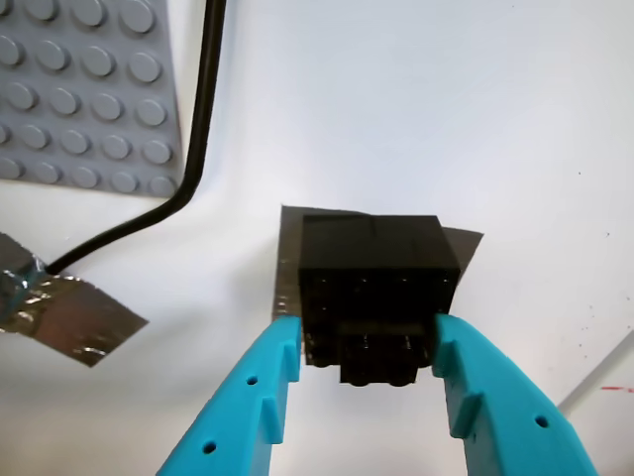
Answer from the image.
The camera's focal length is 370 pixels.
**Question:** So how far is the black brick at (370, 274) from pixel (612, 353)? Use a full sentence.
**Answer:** The distance from the black brick at (370, 274) to pixel (612, 353) is 3.7 inches.

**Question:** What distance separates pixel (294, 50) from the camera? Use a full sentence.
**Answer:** The camera is separated from pixel (294, 50) by 2.7 inches.

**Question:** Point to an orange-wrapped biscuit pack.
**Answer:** This image doesn't seem to have an orange-wrapped biscuit pack in it.

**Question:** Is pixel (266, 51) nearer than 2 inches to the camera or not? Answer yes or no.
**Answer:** no

